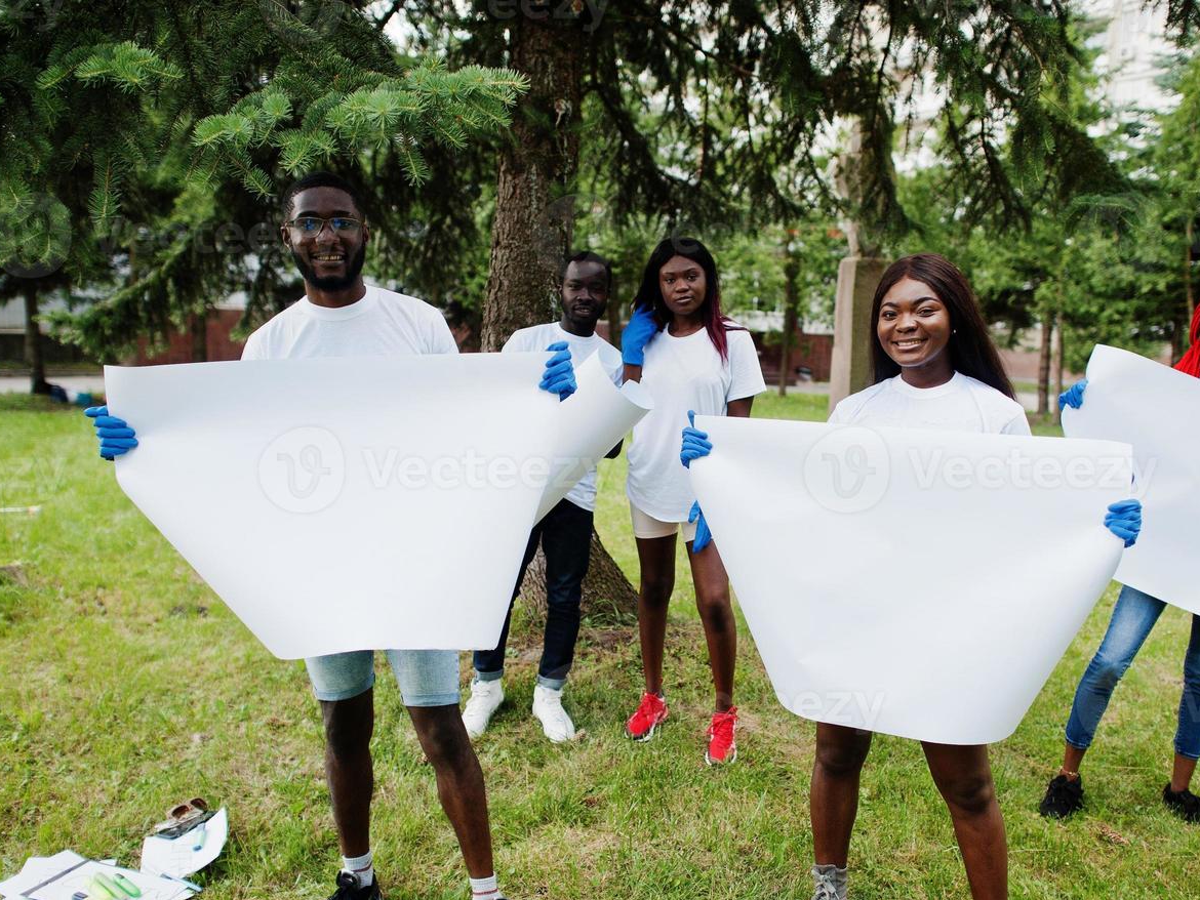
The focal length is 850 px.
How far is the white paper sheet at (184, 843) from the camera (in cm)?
280.3
